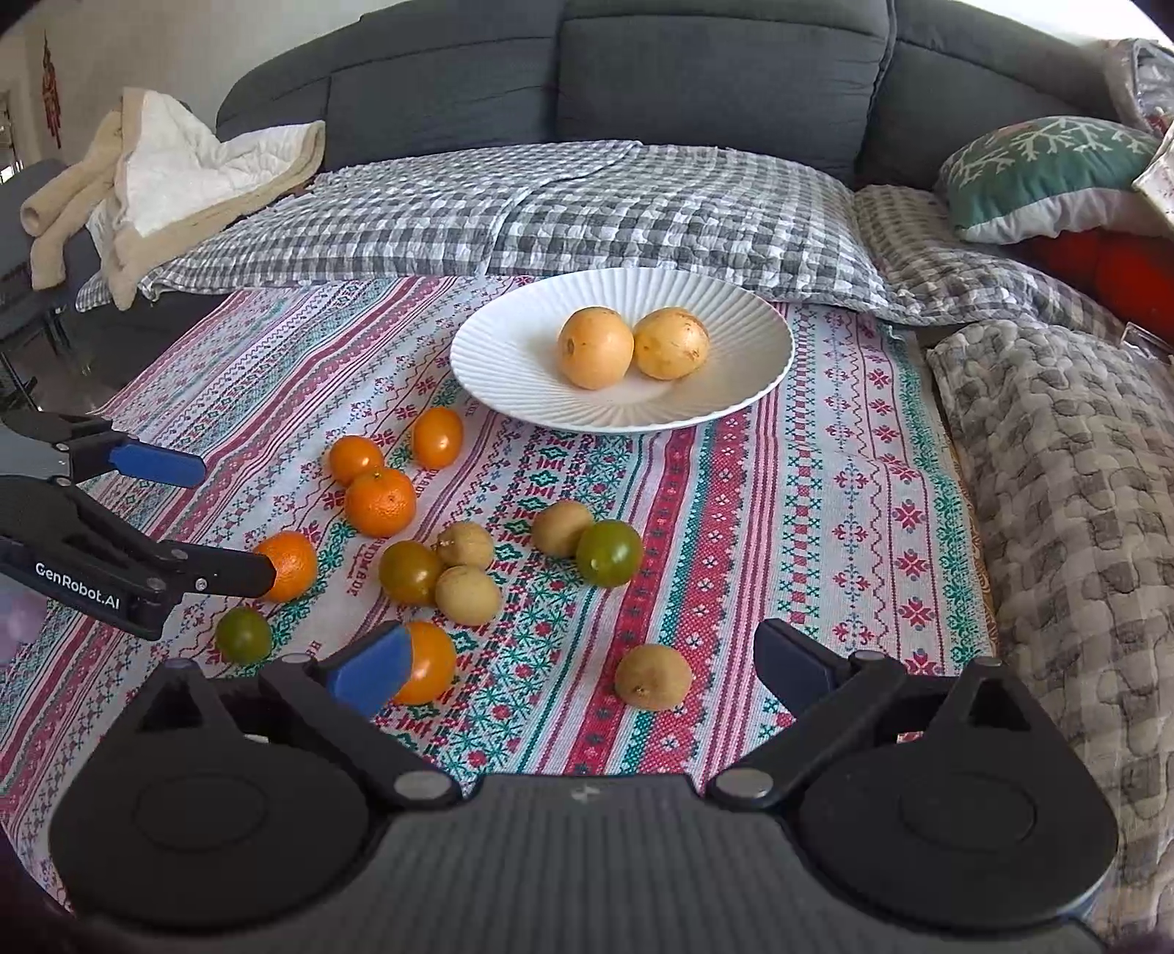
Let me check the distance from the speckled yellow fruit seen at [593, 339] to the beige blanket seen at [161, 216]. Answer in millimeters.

Around 1142 mm.

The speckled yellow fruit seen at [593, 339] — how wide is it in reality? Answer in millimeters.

Around 45 mm.

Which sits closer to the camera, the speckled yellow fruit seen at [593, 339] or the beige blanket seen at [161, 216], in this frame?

The speckled yellow fruit.

